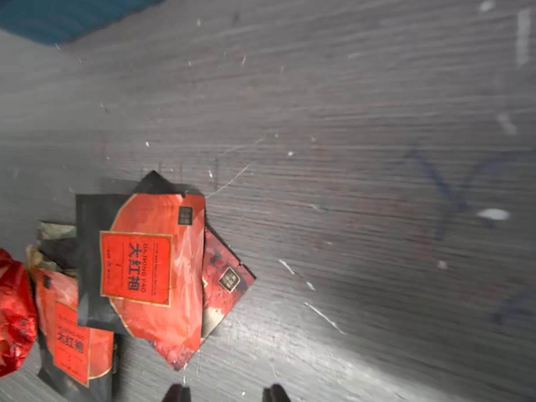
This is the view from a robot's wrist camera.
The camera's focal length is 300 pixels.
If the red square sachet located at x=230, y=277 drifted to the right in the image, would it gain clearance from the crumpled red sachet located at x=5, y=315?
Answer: Yes
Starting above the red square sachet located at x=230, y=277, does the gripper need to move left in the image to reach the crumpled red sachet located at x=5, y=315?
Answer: Yes
